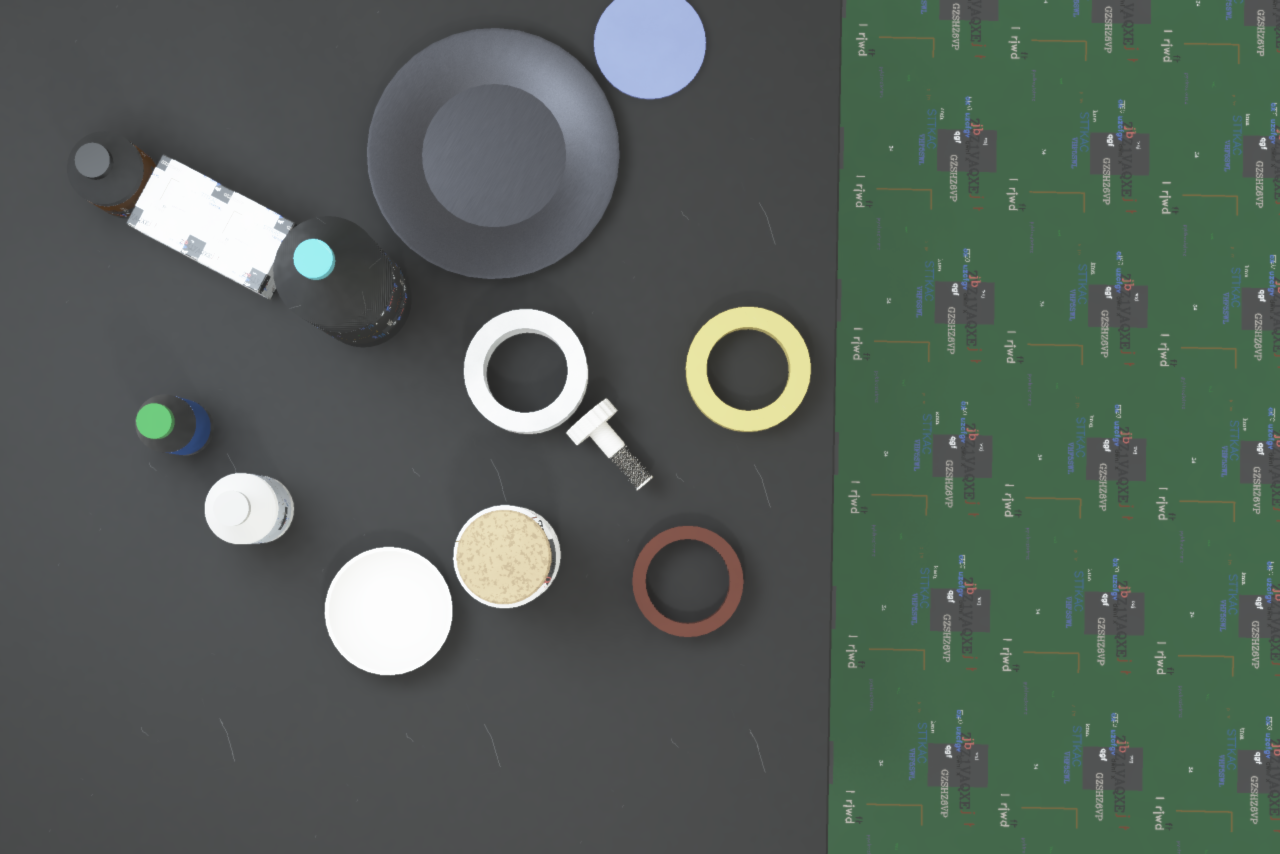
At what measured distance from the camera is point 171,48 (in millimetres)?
2036

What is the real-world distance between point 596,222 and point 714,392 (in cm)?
18.8

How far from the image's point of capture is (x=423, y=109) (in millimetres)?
2025

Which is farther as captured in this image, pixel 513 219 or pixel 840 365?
pixel 840 365

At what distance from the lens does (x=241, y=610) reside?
201.3 centimetres

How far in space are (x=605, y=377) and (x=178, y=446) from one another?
0.39m

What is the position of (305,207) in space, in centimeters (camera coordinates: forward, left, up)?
(202.9, 30.6, 20.1)

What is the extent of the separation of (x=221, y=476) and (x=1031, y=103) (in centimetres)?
140.6

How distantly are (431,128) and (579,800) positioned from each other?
62.6 cm

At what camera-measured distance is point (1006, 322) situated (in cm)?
296.7

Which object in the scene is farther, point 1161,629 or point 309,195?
point 1161,629

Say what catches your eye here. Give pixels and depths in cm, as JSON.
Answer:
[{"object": "bottle", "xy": [342, 282], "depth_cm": 175.2}]

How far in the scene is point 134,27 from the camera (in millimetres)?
2036

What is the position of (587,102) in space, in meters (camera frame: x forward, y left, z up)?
(2.019, 0.048, 0.296)

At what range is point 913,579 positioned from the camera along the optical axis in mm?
2952

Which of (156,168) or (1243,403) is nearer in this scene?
(156,168)

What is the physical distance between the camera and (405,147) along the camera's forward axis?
2.02m

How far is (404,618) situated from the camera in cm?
200.8
